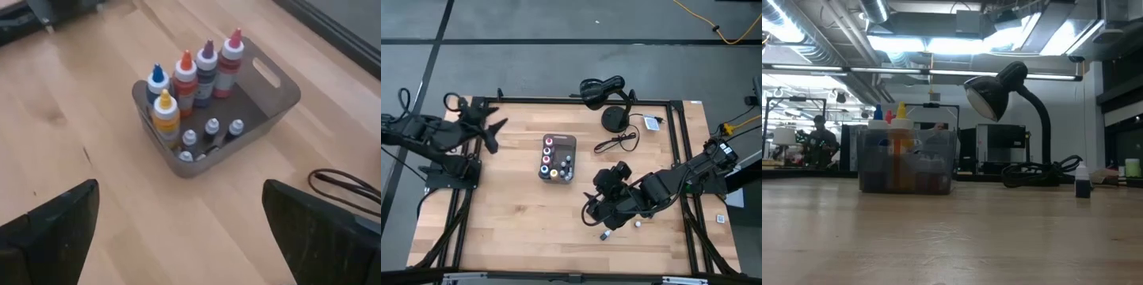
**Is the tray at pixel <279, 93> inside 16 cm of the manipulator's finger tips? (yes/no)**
No

